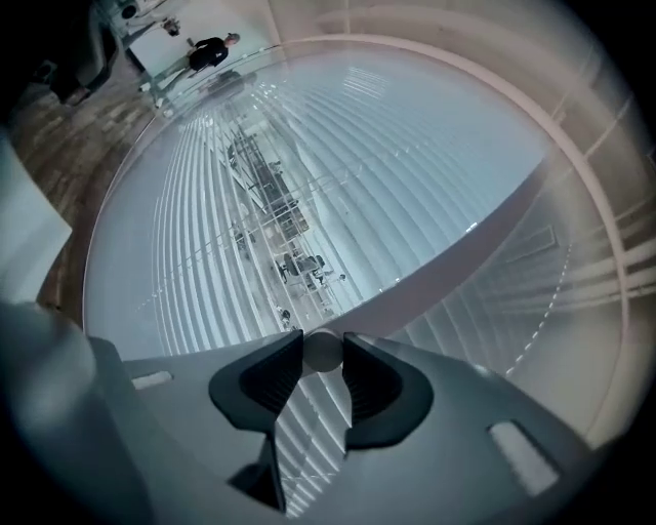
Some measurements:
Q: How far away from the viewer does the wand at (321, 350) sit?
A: The z-distance from the camera to the wand at (321, 350) is 9.8cm.
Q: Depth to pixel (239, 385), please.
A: Pixel (239, 385) lies at roughly 4.4cm from the camera.
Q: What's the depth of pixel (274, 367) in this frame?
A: From the lens, pixel (274, 367) is about 6.8cm away.
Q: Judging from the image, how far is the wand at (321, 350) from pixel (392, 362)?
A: distance from the wand at (321, 350) to pixel (392, 362) is roughly 5.4cm
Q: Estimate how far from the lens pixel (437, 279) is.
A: The estimated depth of pixel (437, 279) from the camera is 12.2cm.
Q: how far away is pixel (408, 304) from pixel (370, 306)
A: The real-world distance between pixel (370, 306) and pixel (408, 304) is approximately 3.5cm.
